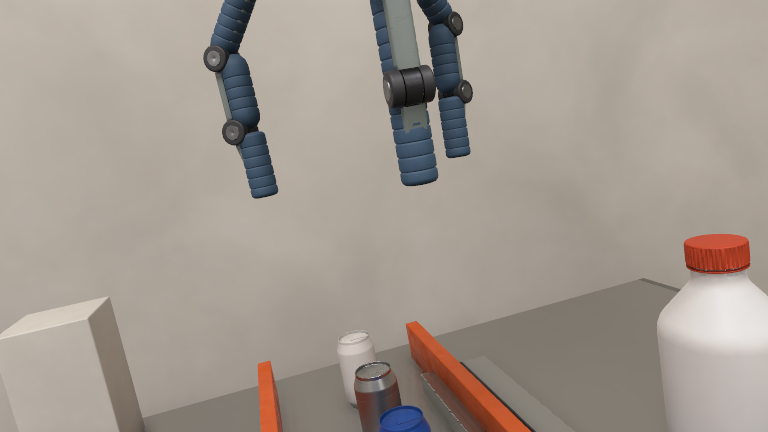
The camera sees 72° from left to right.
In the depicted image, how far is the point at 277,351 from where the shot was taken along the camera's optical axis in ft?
3.885

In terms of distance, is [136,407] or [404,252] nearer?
[136,407]

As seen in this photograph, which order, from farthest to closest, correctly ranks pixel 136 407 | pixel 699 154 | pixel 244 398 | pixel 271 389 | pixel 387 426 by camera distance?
pixel 699 154, pixel 244 398, pixel 136 407, pixel 271 389, pixel 387 426

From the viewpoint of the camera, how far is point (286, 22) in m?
1.115

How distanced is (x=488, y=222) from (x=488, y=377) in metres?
0.617

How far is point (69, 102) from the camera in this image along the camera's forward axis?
1031 mm

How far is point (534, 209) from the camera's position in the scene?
1.306m

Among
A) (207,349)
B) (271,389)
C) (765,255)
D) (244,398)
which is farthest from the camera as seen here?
(765,255)

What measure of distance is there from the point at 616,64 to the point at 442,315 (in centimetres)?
75.6

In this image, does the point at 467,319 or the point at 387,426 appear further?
the point at 467,319

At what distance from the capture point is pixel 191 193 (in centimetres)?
110.4

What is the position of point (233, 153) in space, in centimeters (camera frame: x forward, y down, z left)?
(111.6, -13.1, 31.6)

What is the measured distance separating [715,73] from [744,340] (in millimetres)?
1207

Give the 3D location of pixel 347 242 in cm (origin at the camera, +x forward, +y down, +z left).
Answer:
(119.7, 6.0, 8.2)

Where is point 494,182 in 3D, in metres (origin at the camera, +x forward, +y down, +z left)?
(1.271, -0.080, -0.265)

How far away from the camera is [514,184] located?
128.5 centimetres

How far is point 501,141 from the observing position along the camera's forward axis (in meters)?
1.265

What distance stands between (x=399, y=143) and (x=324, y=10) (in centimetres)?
100.9

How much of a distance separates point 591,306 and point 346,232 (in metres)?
0.532

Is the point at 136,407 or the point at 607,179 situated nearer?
the point at 136,407

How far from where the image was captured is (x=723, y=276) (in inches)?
18.34

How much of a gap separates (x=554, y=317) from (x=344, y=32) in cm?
72.4

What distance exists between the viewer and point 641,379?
685mm
